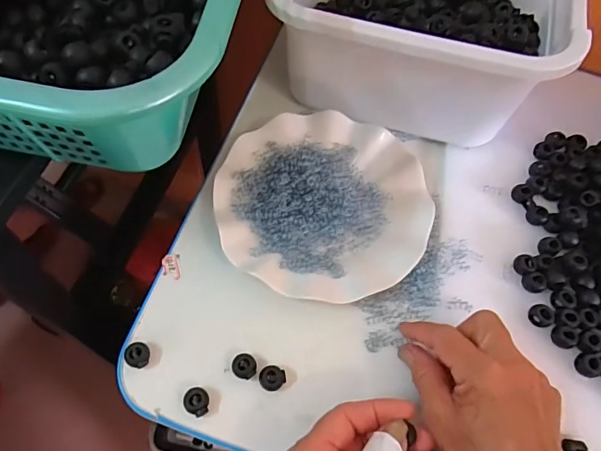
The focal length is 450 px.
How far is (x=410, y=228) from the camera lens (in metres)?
0.387

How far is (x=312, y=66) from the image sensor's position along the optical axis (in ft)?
1.369

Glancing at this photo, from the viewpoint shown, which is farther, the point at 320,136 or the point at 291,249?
the point at 320,136

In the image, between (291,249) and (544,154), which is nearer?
(291,249)

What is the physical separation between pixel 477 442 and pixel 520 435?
0.079ft

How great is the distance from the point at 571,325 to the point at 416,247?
0.428 feet

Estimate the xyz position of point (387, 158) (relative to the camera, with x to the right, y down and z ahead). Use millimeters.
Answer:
(80, -62, 417)

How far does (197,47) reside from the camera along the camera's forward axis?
208 mm

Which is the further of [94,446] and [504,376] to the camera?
[94,446]

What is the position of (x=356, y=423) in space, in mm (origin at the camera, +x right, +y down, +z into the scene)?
(36, 129, 292)

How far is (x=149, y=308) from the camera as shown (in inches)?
13.70

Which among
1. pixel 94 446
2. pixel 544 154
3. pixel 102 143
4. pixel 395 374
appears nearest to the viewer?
pixel 102 143

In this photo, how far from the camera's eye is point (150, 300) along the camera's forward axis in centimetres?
35.0

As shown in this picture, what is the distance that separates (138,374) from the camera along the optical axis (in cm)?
32.2

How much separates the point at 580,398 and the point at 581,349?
0.036m

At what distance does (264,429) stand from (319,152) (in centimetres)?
23.8

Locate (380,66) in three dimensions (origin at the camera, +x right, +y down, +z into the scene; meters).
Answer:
(0.068, -0.137, 0.386)

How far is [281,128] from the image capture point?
0.418 m

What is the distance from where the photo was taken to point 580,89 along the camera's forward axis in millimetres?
484

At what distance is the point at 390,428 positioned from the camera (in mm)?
282

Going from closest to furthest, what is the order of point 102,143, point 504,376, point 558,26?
point 102,143 → point 504,376 → point 558,26

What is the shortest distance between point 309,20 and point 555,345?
0.316 m

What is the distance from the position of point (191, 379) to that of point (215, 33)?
240 mm
